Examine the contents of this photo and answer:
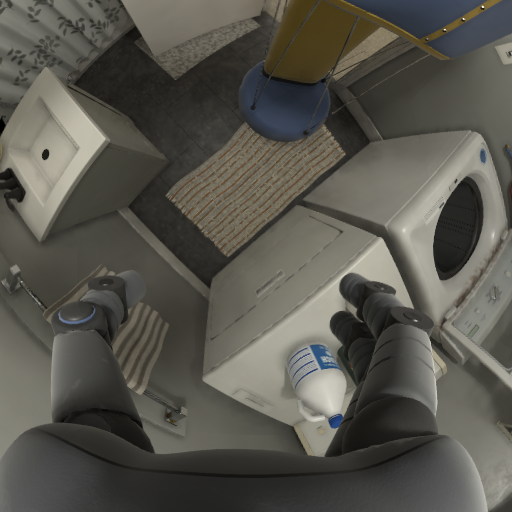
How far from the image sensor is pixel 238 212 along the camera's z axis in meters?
1.417

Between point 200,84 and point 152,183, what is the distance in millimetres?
709

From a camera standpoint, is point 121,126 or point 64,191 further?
point 121,126

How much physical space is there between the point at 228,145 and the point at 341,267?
1.033m

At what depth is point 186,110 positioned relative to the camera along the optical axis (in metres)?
1.167

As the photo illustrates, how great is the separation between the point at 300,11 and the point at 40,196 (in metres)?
1.044

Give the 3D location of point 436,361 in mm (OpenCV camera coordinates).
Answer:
(743, 434, 660)

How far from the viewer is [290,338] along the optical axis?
0.668 m

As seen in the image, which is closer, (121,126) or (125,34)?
(121,126)

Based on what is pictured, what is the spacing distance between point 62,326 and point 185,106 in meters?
1.495

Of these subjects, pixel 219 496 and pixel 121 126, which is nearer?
pixel 219 496

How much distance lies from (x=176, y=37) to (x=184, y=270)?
1541 mm

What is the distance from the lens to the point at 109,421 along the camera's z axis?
3.7 cm

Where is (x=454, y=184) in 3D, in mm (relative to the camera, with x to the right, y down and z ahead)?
(691, -249, 554)

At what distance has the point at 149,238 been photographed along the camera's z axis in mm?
1297

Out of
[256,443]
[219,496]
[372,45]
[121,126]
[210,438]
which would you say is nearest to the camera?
[219,496]

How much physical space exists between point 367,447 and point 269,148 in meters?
1.463

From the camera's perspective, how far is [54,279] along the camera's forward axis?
1.706 ft

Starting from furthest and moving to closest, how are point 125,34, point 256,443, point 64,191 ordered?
1. point 125,34
2. point 256,443
3. point 64,191

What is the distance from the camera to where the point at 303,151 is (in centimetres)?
134.0

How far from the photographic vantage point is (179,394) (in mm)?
660

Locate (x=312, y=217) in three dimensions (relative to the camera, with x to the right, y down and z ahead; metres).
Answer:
(0.280, -0.191, 1.096)

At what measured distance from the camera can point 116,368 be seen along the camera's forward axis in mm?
62
